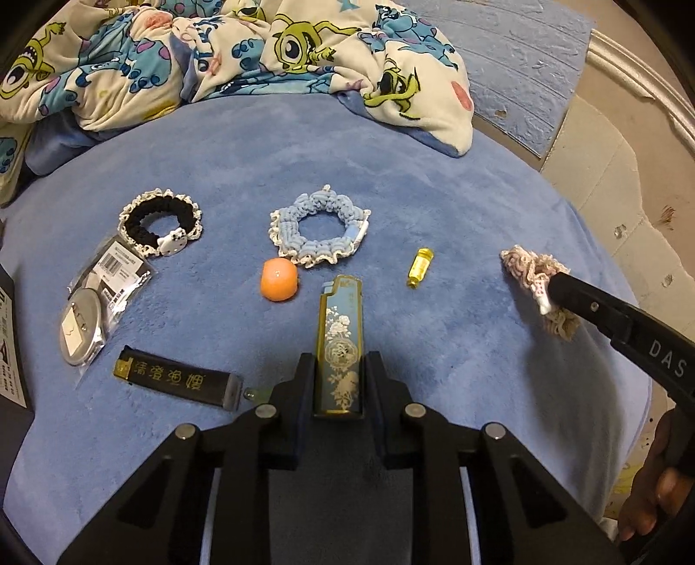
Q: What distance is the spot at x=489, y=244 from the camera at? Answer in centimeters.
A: 18.9
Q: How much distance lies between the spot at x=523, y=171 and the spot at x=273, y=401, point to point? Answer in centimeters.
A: 40.8
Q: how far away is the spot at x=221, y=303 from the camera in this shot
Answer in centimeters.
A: 14.6
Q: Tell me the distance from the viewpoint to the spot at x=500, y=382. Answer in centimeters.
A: 13.0
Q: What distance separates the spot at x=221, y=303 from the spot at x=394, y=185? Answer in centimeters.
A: 17.1
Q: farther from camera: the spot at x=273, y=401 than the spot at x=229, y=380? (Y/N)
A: N
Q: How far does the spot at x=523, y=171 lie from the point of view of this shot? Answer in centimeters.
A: 28.8
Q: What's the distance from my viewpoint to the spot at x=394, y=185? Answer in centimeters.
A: 22.0
